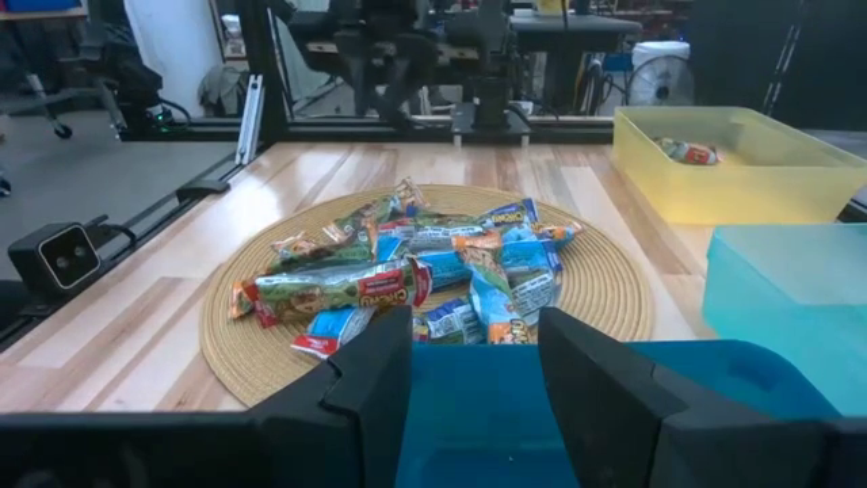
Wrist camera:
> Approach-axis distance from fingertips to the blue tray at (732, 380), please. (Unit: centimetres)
8.4cm ahead.
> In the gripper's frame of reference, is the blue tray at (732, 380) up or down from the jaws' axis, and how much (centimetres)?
Around 8.3cm down, I think.
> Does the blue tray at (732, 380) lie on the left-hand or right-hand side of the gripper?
Right.
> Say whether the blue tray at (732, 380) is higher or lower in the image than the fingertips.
In the image, the blue tray at (732, 380) appears lower than the fingertips.
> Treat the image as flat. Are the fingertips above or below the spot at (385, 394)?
In the image, the fingertips are above the spot at (385, 394).
